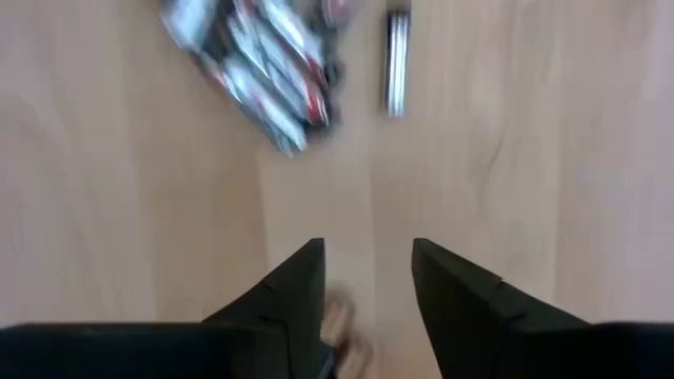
what is distance of the spot at pixel (295, 119) to the camera
(a) 3.1 inches (b) 5.2 inches (c) 8.6 inches (d) 1.9 inches
Answer:
b
Tell me the distance from the camera to the spot at pixel (458, 299).
(a) 5.3 inches (b) 2.9 inches
Answer:
b
Need depth of the spot at pixel (331, 112) from the camera.
(a) 5.3 inches (b) 3.6 inches
Answer:
a
The spot at pixel (576, 121) is less than 4 inches from camera, true?
(a) No (b) Yes
Answer:
a
